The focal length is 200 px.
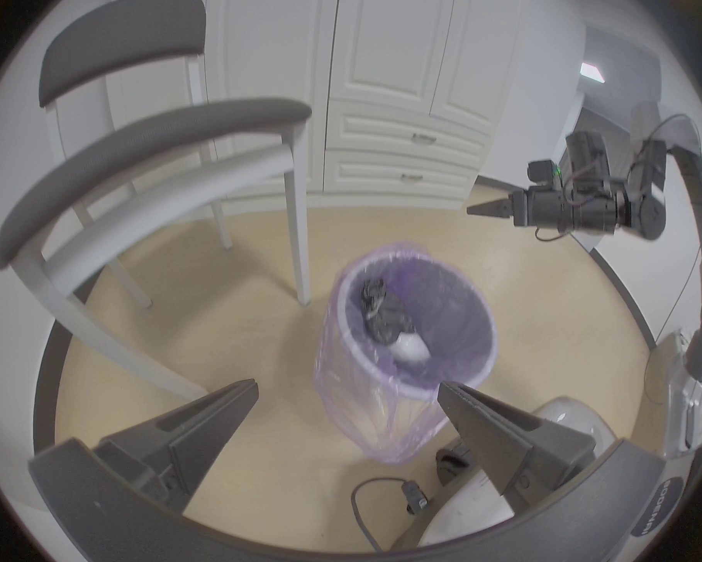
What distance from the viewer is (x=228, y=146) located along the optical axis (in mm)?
555

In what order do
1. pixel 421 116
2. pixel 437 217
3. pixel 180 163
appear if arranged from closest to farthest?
pixel 180 163, pixel 421 116, pixel 437 217

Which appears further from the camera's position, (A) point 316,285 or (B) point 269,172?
(A) point 316,285

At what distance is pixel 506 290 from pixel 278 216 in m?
0.961

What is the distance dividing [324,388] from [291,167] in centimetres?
29.7

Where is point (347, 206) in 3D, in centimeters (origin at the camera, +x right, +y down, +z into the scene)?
(-1.4, -34.5, 89.9)

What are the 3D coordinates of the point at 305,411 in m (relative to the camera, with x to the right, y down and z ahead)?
(-0.090, 0.259, 0.347)

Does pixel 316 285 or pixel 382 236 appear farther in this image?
pixel 382 236

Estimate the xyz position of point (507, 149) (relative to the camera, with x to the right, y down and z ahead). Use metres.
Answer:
(1.398, -1.179, 1.304)

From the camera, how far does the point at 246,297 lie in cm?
50.7

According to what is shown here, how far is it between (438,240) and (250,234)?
75.1 cm

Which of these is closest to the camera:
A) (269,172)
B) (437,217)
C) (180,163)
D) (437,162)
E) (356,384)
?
(356,384)

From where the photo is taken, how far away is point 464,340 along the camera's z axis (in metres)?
0.283

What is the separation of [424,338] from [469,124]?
0.934 metres

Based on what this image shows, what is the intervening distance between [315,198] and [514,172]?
6.717 ft

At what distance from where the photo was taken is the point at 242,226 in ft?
2.368

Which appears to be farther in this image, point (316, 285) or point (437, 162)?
point (437, 162)

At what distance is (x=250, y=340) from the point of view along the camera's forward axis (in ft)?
1.411

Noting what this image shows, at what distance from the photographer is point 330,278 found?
595mm

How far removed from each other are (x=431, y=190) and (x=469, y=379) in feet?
3.119

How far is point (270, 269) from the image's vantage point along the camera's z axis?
1.922 ft

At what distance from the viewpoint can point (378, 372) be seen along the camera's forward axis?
192mm

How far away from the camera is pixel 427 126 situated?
0.656 m
